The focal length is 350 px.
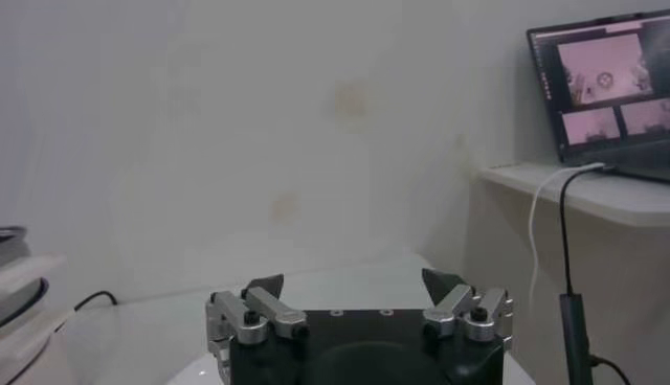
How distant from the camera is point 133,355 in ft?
1.664

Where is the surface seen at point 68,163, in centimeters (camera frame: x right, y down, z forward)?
(-47.3, -6.2, 59.9)

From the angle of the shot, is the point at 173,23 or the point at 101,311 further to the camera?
the point at 101,311

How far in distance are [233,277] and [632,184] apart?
65.1 cm

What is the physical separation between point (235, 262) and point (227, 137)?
238 mm

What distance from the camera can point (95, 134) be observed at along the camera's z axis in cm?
59.5

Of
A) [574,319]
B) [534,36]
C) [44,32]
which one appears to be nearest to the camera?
[574,319]

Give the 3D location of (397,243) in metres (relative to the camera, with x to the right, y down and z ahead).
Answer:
(0.121, 0.090, 0.705)

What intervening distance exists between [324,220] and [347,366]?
1.813 feet

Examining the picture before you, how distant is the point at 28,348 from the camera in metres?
0.322

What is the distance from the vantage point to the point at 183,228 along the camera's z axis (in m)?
0.645

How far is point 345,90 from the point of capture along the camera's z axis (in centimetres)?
63.5

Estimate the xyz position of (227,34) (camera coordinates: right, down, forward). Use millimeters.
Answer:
(-190, -284, 590)

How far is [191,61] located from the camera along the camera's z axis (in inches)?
23.26

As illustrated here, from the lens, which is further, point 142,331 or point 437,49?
point 437,49

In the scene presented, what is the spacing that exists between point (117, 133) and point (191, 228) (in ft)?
0.683

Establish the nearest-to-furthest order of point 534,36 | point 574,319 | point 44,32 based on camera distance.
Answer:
point 574,319
point 44,32
point 534,36

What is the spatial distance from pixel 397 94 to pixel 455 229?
0.983ft

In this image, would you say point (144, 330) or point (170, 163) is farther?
point (170, 163)

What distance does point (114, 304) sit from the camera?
0.660 m

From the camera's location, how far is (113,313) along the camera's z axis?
0.637 m

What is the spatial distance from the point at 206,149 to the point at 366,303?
390mm

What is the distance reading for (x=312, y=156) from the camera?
2.134 ft
